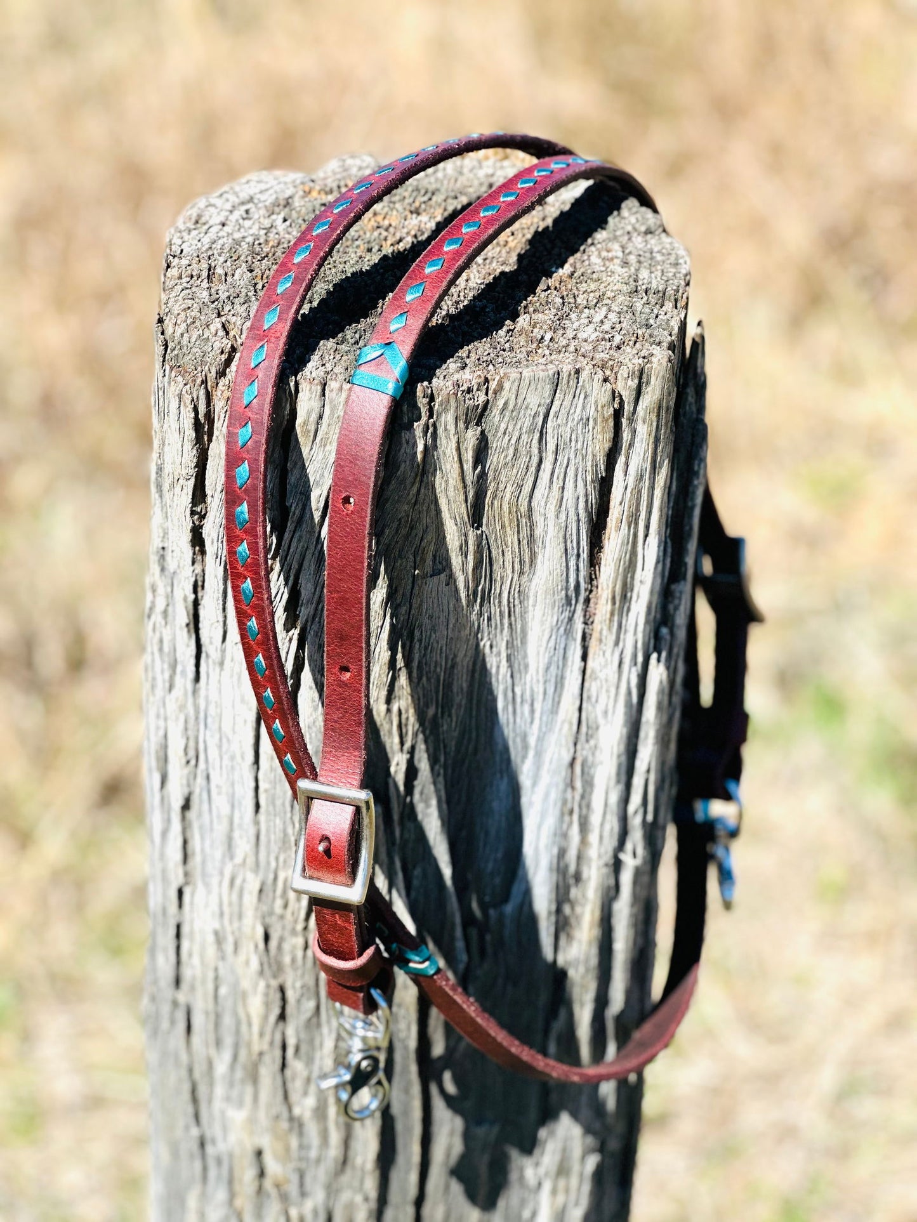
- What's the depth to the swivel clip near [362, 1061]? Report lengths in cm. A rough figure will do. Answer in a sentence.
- Looking through the camera, the swivel clip near [362, 1061] is about 62 cm away.
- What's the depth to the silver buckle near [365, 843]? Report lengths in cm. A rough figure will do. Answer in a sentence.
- Looking through the camera, the silver buckle near [365, 843] is about 55 cm away.
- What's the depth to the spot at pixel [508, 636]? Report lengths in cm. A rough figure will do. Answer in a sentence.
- Looking through the camera, the spot at pixel [508, 636] is about 60 cm away.
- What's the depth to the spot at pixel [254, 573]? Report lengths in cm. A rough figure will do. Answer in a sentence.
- Looking through the camera, the spot at pixel [254, 573] is about 54 cm away.
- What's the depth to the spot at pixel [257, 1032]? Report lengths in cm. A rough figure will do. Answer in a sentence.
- Looking through the camera, the spot at pixel [257, 1032] is about 68 cm away.
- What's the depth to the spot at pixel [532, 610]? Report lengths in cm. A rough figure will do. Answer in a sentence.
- Looking through the camera, the spot at pixel [532, 610] is about 60 cm away.
